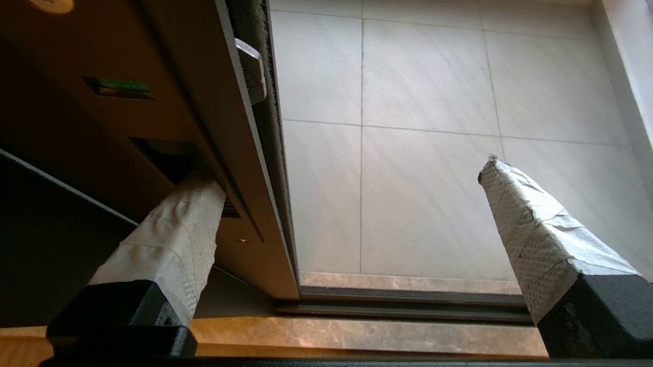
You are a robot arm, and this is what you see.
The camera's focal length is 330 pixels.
Has point column 316, row 86 got more than 90 centimetres of space between it and the camera?
yes
closest to cam between the floor track @ column 408, row 303 and point column 374, row 137?
the floor track @ column 408, row 303
Quick sanity check: point column 508, row 316 more than 64 centimetres out from the camera?
yes
Please report the distance between the lens and point column 600, row 77. In cm, please.
157 centimetres
